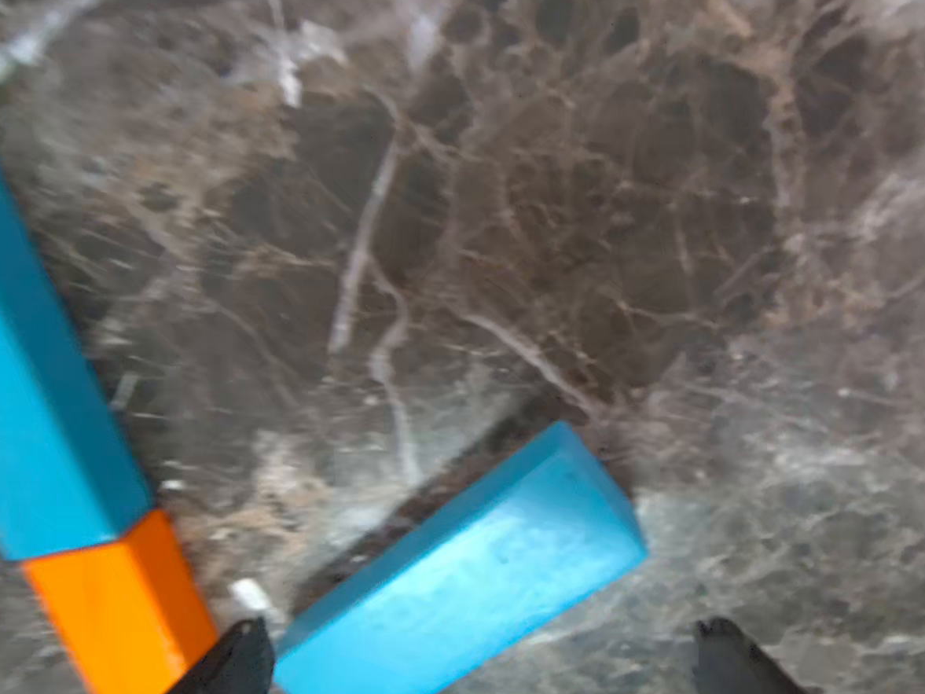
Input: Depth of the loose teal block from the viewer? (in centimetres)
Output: 11.1 cm from the camera.
